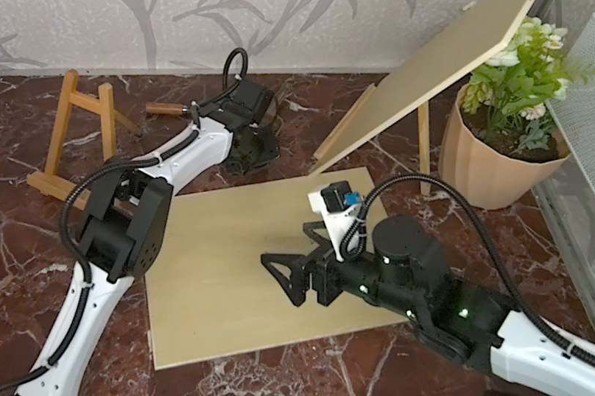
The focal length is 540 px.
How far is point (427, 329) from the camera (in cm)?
58.0
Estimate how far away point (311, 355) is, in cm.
84.5
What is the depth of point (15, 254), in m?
0.953
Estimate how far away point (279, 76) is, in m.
1.234
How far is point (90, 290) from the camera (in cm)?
64.9
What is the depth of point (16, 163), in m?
1.080
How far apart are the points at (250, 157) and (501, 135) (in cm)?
45.5
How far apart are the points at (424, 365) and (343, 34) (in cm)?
68.1
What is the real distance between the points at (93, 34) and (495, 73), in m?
0.799
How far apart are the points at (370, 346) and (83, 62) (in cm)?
83.8
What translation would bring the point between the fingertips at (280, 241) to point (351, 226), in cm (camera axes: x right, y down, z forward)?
7.4, -4.1, -10.0
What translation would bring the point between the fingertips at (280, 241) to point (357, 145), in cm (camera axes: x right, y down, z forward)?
12.5, -13.1, 7.0
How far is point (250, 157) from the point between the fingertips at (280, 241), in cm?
21.4
